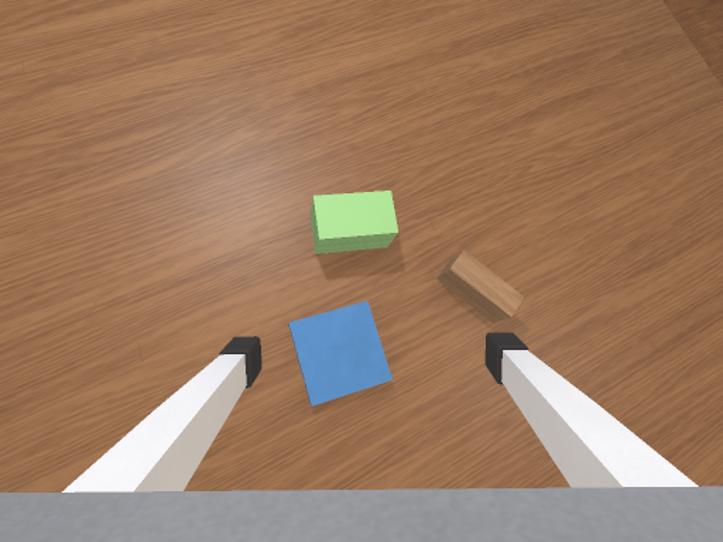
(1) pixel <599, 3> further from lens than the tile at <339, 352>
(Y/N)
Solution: Y
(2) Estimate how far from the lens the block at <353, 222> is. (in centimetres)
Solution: About 39.4 centimetres
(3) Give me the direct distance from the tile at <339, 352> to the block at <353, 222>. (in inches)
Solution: About 4.5 inches
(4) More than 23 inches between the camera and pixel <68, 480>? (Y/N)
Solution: N
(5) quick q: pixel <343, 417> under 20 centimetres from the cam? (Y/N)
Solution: N
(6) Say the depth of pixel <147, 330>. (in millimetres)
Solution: About 383 millimetres
